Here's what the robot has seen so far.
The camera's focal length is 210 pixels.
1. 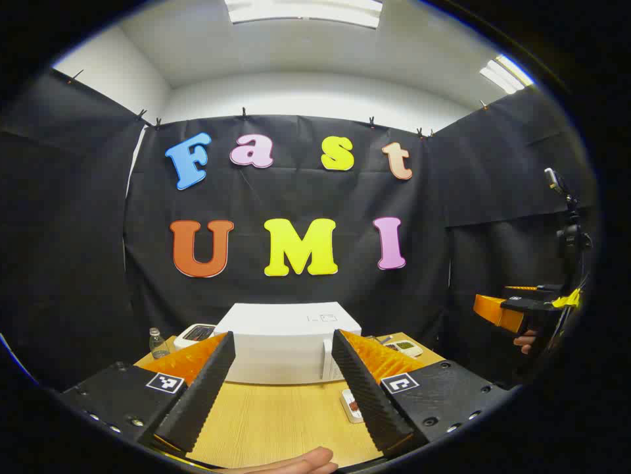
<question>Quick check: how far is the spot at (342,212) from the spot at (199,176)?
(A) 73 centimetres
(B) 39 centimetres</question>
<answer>(A) 73 centimetres</answer>
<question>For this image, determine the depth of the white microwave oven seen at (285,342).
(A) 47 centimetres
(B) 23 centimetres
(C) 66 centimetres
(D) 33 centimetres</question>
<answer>(A) 47 centimetres</answer>
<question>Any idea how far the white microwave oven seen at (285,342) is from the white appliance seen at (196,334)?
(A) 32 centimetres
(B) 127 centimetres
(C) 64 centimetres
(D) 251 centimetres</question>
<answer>(A) 32 centimetres</answer>
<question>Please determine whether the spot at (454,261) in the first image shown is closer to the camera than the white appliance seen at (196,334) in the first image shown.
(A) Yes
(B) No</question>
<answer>(B) No</answer>
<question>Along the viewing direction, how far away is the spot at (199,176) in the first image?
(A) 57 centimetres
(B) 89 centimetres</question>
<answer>(B) 89 centimetres</answer>
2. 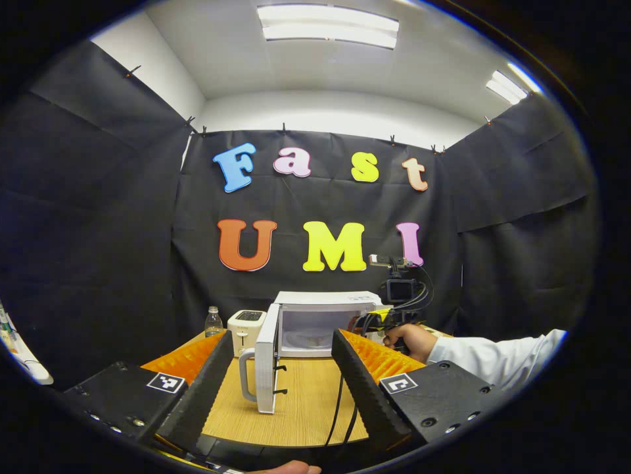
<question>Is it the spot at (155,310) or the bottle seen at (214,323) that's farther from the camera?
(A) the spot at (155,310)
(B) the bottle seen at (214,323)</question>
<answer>(A) the spot at (155,310)</answer>
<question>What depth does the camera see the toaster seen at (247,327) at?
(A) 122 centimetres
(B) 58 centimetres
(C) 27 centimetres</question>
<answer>(B) 58 centimetres</answer>
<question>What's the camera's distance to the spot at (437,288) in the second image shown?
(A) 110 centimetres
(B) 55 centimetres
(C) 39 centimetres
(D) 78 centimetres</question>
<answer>(A) 110 centimetres</answer>
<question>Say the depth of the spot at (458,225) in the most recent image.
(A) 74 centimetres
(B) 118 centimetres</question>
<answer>(B) 118 centimetres</answer>
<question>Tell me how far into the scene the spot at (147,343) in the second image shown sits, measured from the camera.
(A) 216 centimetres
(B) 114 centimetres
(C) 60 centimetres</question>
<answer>(C) 60 centimetres</answer>
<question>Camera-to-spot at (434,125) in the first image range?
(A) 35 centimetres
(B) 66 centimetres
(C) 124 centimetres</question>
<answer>(C) 124 centimetres</answer>
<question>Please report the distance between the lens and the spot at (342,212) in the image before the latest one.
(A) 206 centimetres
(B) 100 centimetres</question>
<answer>(B) 100 centimetres</answer>
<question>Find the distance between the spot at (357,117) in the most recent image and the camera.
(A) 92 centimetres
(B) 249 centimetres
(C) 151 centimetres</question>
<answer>(C) 151 centimetres</answer>
